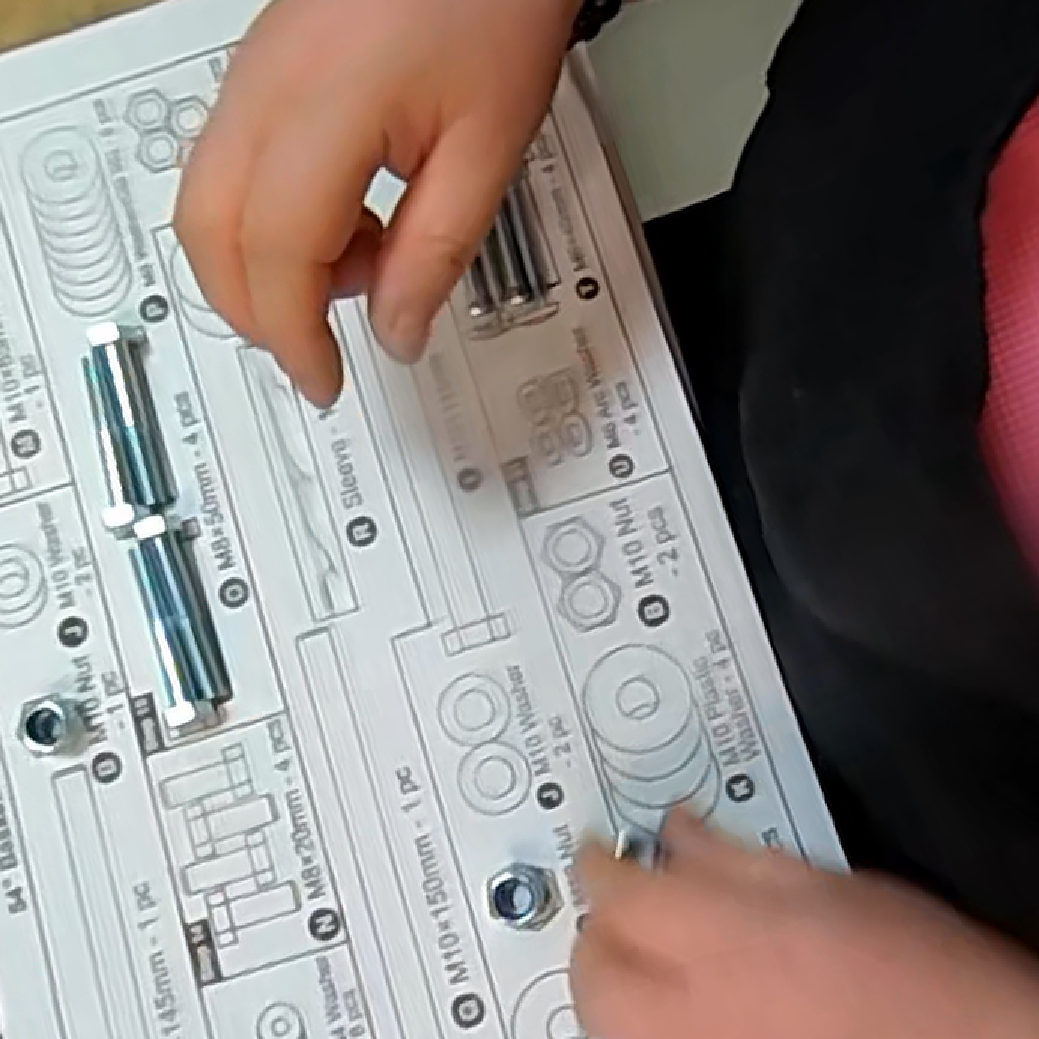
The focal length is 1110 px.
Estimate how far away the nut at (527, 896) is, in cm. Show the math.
Endpoints: (487, 899), (559, 899)
Physical size: about 2.0 cm
Size in the image = 559 - 487 = 72 px
Distance = focal length * physical size / size in the image = 1110 * 2.0 / 72 = 30.8 cm
